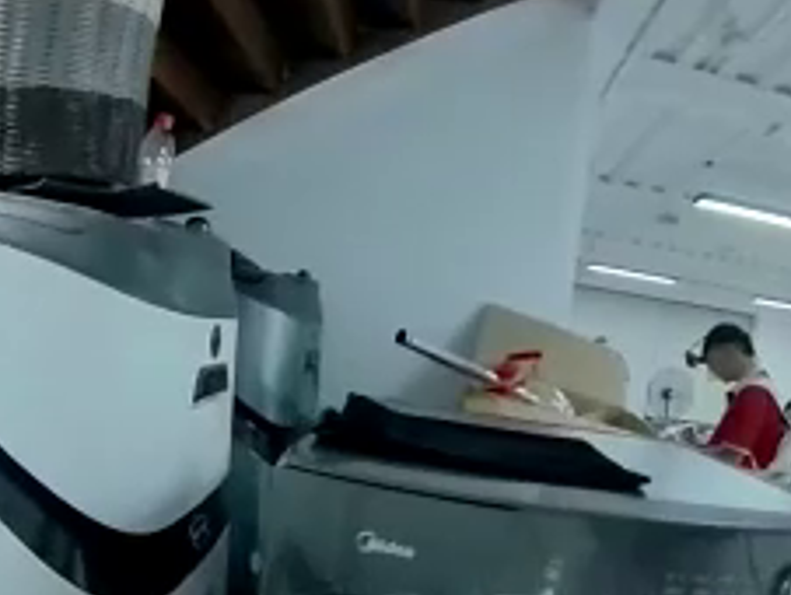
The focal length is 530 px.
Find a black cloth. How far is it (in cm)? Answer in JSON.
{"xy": [365, 428], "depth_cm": 54.4}
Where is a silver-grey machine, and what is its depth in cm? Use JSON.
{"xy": [1, 428], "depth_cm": 49.9}
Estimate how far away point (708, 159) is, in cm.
362.1
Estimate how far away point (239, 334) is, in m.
1.299
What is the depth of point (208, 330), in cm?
75.3
